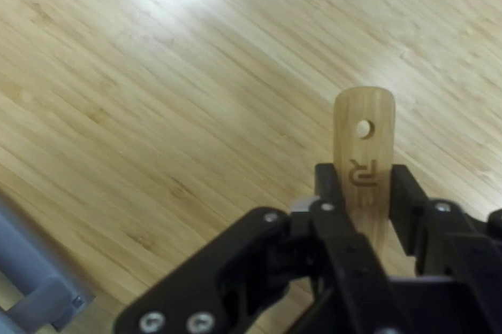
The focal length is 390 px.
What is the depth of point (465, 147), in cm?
22.1
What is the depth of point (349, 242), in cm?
10.0
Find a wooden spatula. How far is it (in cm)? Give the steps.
Pixel: (364, 152)
Endpoints: (335, 166), (391, 169)
Size in pixels = √((391 - 335)² + (169 - 166)²) = 56 px
Physical size ≈ 2.3 cm
Distance = focal length · physical size / size in pixels = 390 · 2.3 / 56 = 16.0 cm
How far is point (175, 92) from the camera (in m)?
0.21
